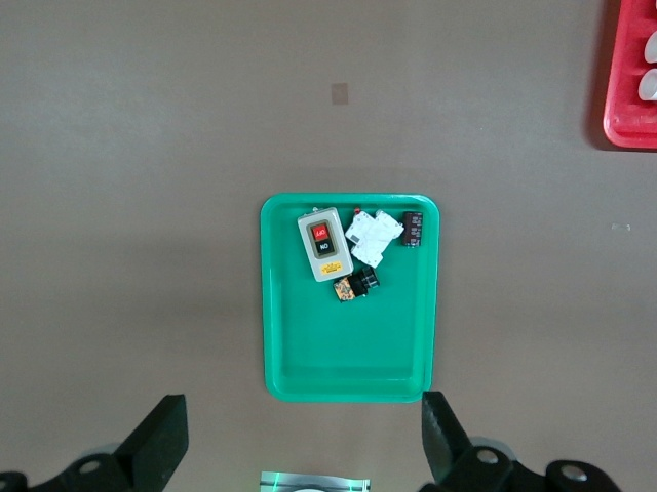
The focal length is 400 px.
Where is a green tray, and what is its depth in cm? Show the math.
Location: (363, 349)
Opposite edges: (350, 194), (350, 401)
Span in pixels = 401 - 194 = 207 px
Real span ~ 33.0 cm
Distance = focal length * real span / span in pixels = 400 * 33.0 / 207 = 63.8 cm
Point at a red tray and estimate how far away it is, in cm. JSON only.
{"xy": [630, 117], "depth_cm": 58.0}
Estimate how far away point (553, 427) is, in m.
0.674
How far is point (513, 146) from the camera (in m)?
0.589
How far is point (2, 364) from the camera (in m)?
0.664
